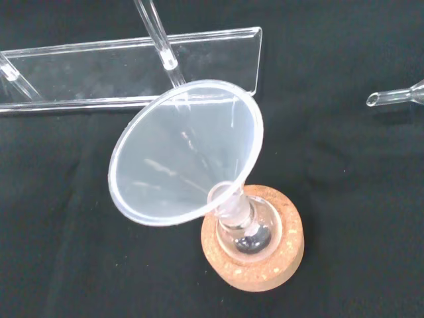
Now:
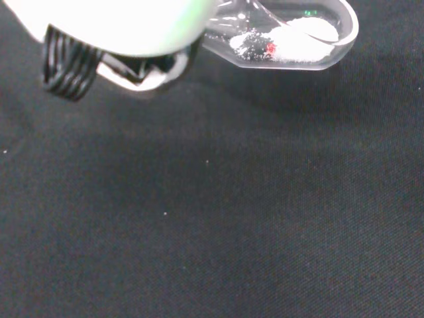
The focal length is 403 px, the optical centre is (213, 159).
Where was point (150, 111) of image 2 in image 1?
[406, 139]
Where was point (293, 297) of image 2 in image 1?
out of view
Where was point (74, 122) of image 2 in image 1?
[370, 151]
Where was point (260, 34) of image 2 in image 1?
out of view
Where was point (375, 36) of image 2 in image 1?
out of view
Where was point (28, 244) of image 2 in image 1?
[381, 207]
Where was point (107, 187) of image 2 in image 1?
[404, 177]
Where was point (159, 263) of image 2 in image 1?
out of view
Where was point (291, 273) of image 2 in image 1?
out of view
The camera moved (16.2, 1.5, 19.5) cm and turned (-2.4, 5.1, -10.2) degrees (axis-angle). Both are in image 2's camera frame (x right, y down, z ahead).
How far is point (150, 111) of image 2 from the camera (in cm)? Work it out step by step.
In image 1: (406, 139)
Lens distortion: small
With the camera's turn undone = (406, 139) rotated by (2.4, -5.1, 10.2) degrees = (366, 153)
Disparity in x = 366 - 150 = 216 px
Pixels from centre = 366 - 213 = 153 px
Depth = (focal length * move right - pixels from centre * move ahead) / disparity = (403 * 16.2 - 153 * 19.5) / 216 = (6528.6 - 2983.5) / 216 = 3545.1 / 216 = 16.4 cm
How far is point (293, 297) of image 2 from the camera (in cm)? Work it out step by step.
In image 1: out of view, so can't triangulate
Depth: about 12.9 cm
